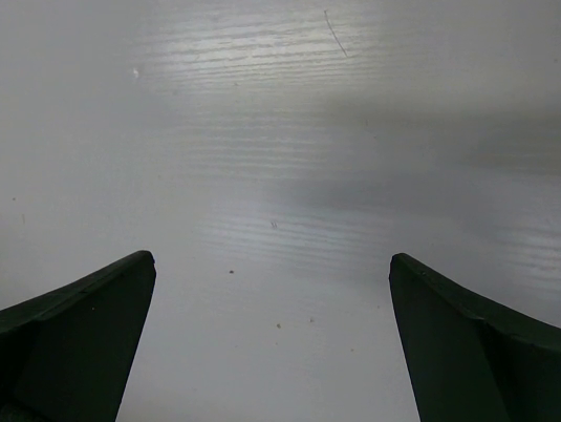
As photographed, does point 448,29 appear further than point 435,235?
No

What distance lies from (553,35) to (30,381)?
20.0cm

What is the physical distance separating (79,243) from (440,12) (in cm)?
25.1

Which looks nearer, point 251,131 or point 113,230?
point 251,131

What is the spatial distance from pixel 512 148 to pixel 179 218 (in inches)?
6.92

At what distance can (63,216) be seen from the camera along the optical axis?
0.895ft

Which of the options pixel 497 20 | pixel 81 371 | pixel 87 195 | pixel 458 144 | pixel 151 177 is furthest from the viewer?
pixel 87 195

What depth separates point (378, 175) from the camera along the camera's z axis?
7.74 inches

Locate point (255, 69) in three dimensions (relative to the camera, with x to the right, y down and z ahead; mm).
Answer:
(-12, -68, 197)

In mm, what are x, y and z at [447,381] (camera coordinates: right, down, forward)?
(38, 39, 93)

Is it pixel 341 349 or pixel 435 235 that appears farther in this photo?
pixel 341 349

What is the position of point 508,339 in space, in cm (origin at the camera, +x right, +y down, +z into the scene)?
(4.0, 2.2, 7.0)

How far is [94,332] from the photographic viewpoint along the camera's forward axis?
0.108 metres

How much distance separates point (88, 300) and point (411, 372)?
9.3cm

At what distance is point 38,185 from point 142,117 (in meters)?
0.099

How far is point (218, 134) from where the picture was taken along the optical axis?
0.216 meters

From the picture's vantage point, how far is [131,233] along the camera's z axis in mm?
259

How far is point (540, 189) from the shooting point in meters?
0.176

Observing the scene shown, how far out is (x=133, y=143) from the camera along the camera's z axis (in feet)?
0.769

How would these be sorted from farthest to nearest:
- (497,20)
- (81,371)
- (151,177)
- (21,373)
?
1. (151,177)
2. (497,20)
3. (81,371)
4. (21,373)

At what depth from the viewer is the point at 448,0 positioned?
0.533 ft

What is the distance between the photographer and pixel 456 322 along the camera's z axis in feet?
0.286

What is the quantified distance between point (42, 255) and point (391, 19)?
0.272 metres
